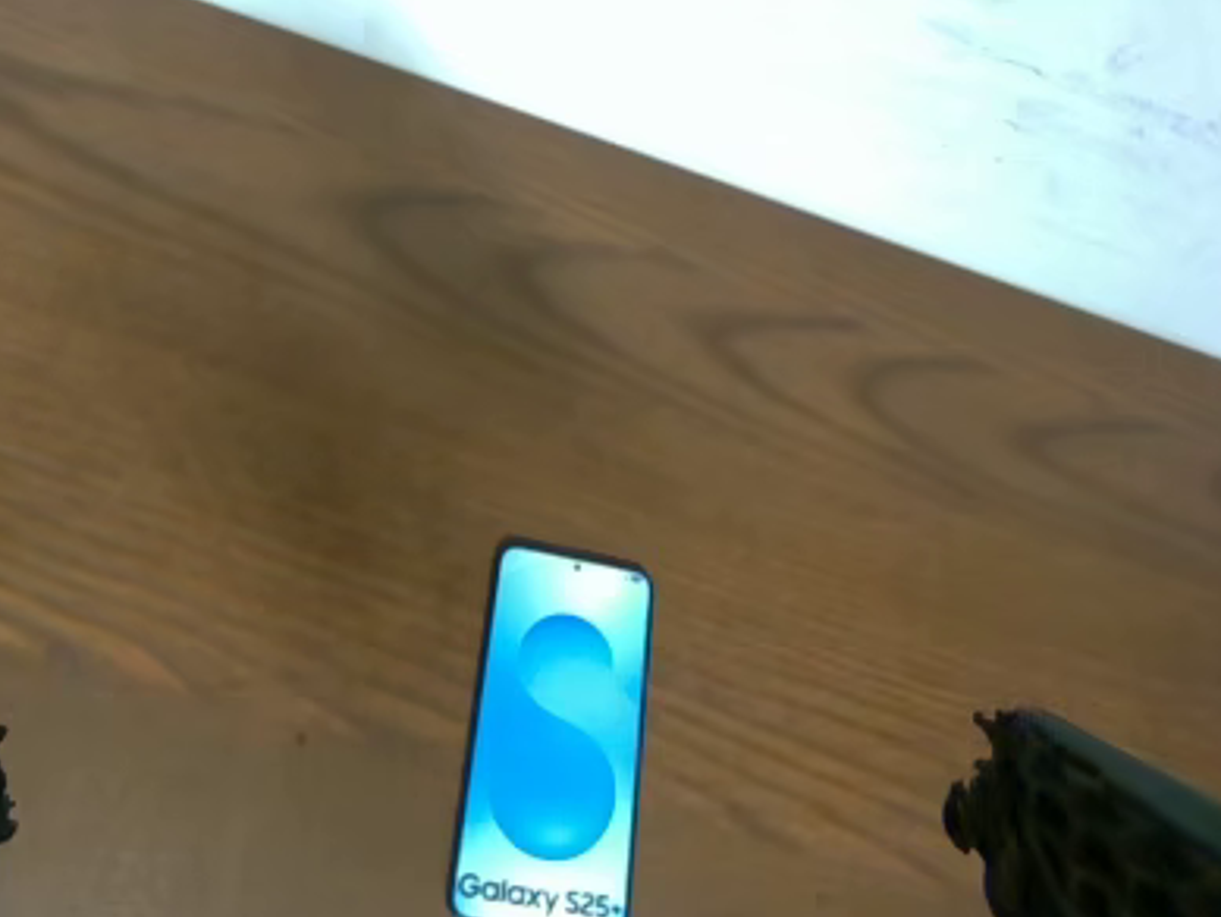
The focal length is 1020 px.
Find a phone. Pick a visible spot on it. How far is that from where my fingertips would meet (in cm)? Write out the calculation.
Where the fingertips would meet: pixel (462, 770), depth ≈ 9.5 cm
Phone: pixel (560, 705), depth ≈ 44.4 cm
Forward = object depth − fingertip depth = 44.4 − 9.5 = 34.9 cm
Right of the fingertips ≈ 3.9 cm
Down from the fingertips ≈ 9.5 cm
Distance = √(forward² + right² + down²) = √(34.9² + 3.9² + 9.5²) = 36.4 cm
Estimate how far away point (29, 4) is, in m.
0.535
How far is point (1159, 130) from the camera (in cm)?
50.9
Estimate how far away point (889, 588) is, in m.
0.519
